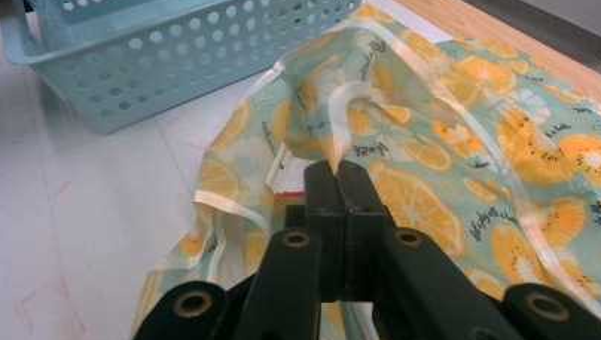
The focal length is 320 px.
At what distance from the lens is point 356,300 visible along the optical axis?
8.0cm

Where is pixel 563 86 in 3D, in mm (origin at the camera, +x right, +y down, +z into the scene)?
(251, -80, 304)

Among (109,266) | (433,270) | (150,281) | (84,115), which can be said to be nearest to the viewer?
(433,270)

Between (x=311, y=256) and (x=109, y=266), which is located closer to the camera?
(x=311, y=256)

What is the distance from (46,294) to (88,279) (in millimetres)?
24

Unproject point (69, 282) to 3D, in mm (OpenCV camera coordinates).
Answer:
(-146, 71, 203)

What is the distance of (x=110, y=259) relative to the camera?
21.1 centimetres

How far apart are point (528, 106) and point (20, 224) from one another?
39.6 cm

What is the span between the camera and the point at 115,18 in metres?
0.368

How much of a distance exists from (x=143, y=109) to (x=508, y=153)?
28.3 centimetres

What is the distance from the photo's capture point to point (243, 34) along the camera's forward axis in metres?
0.264

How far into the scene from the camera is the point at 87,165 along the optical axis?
25.5 centimetres

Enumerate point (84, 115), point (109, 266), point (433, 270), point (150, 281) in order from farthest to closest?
point (84, 115) → point (109, 266) → point (150, 281) → point (433, 270)

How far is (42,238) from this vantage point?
221 mm

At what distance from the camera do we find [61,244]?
218mm

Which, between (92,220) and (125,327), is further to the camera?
(92,220)

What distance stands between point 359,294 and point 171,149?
0.726 feet

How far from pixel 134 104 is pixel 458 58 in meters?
0.286

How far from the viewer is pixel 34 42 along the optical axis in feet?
0.754

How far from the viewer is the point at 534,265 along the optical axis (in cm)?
20.1

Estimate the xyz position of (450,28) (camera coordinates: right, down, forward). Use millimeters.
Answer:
(172, -163, 369)

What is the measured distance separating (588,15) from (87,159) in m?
1.682

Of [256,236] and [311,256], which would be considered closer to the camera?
[311,256]
